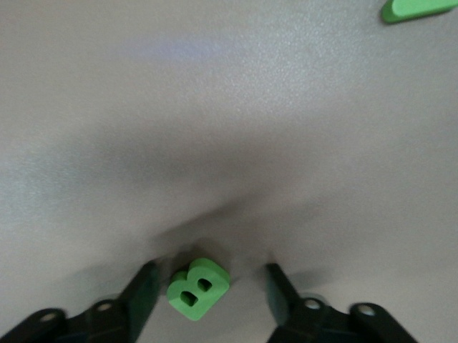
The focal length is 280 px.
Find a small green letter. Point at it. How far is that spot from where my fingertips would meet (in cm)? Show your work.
Where the fingertips would meet: at (212, 273), depth ~ 16.4 cm
Small green letter: at (196, 289), depth ~ 14.6 cm
Forward = object depth - fingertip depth = 14.6 - 16.4 = -1.8 cm
Right of the fingertips ~ -0.7 cm
Down from the fingertips ~ 0.2 cm
Total distance = sqrt(forward**2 + right**2 + down**2) = sqrt((-1.8)**2 + (-0.7)**2 + 0.2**2) = 1.9 cm
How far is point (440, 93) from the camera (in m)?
0.12
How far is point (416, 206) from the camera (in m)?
0.14
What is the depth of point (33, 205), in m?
0.14
